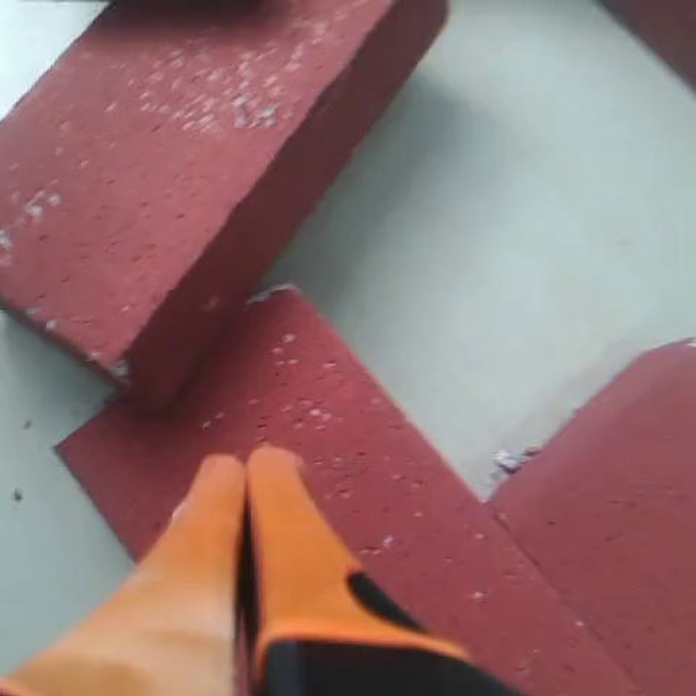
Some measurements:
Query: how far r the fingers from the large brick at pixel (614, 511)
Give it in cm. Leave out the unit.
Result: 21.3
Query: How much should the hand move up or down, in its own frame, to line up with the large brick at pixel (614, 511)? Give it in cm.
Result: 9.4 down
